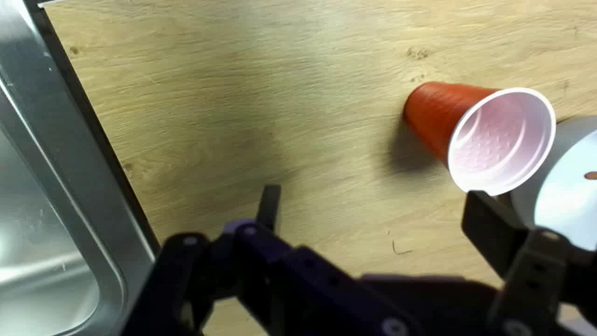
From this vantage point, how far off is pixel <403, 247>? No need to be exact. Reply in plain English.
The distance between the lens and pixel <403, 247> is 479 millimetres.

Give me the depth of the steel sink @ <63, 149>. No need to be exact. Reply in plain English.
The steel sink @ <63, 149> is at a depth of 347 millimetres.

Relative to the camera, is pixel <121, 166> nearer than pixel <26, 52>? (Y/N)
N

